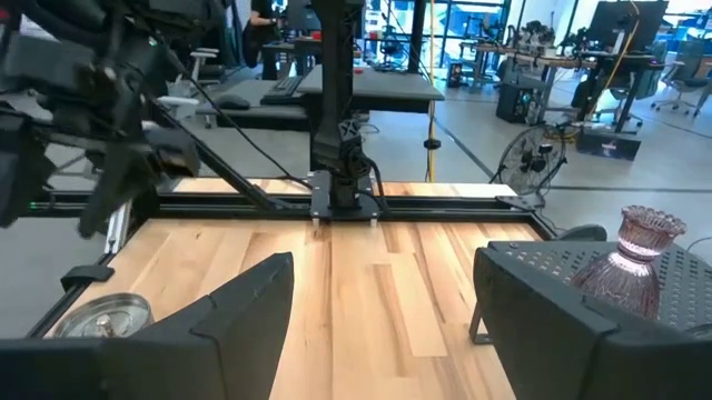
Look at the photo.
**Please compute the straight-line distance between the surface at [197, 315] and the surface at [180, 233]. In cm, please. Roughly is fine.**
61

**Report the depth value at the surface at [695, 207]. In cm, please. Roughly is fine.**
280

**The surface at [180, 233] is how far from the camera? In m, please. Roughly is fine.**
0.62

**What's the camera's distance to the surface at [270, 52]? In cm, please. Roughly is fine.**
349

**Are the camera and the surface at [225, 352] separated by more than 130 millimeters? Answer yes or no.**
No.

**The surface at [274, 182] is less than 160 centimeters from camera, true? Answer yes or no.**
Yes.

